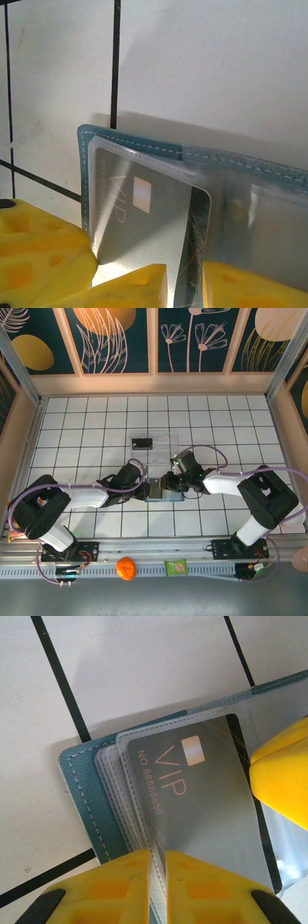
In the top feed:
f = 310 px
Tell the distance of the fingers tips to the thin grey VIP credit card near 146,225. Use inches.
1.1 inches
